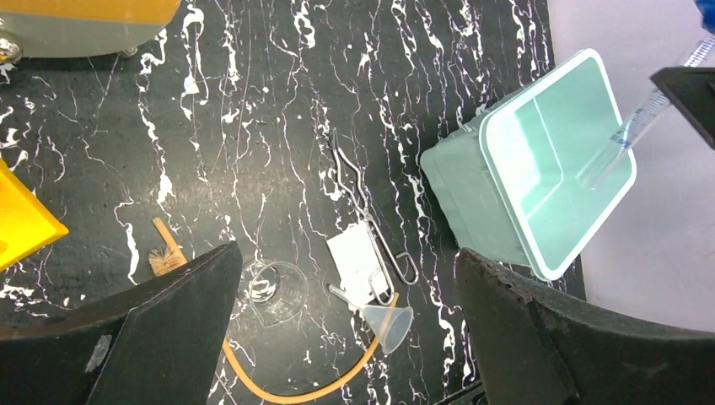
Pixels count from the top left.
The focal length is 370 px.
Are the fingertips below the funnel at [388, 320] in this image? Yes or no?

No.

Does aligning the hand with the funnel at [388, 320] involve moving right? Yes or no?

Yes.

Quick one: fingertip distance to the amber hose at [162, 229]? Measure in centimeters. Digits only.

27.3

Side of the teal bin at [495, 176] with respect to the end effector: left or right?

right

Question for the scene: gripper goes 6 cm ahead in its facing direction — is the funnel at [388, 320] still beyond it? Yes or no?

Yes.

